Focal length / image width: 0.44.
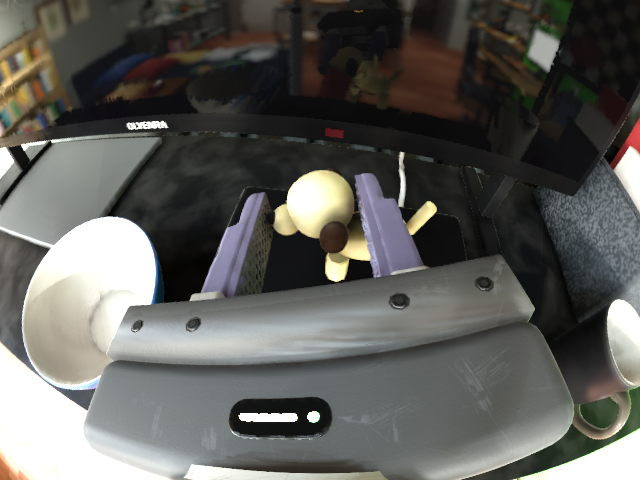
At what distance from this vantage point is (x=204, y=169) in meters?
0.342

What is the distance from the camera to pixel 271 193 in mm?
257

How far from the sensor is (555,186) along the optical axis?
22.7 cm

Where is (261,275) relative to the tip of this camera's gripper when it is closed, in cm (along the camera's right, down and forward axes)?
(-2.1, 3.7, -3.2)

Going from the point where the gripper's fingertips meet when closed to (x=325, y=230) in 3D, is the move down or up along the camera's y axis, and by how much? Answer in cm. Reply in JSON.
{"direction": "down", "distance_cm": 1.8}

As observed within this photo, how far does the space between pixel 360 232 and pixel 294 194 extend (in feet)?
0.136

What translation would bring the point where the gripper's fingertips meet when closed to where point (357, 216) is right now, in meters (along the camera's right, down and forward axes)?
(0.024, 0.009, 0.001)

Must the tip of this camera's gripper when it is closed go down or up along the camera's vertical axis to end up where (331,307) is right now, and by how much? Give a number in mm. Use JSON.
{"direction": "down", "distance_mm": 37}

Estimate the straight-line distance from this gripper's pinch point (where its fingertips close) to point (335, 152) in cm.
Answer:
24.1

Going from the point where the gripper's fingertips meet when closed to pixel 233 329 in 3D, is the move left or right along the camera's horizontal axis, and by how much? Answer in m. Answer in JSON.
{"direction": "left", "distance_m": 0.016}

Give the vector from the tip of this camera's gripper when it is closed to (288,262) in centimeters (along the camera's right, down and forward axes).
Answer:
(-2.0, 3.9, 6.3)

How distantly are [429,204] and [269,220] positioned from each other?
8.2cm

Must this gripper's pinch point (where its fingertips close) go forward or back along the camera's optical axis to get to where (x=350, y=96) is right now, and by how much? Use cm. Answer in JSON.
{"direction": "forward", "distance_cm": 5.4}

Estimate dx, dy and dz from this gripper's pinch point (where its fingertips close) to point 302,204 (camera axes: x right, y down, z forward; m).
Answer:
(-0.004, 0.006, -0.025)

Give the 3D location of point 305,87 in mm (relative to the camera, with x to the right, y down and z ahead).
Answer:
(-12, -122, 204)

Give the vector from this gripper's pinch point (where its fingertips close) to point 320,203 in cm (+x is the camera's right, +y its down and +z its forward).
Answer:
(0.4, 0.6, -2.7)

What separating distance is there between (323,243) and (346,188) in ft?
0.091

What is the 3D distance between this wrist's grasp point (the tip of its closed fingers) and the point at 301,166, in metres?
0.212

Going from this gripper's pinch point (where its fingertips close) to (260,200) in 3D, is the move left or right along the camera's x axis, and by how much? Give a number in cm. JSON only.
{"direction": "left", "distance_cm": 2.6}

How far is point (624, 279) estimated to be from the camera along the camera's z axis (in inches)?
6.39
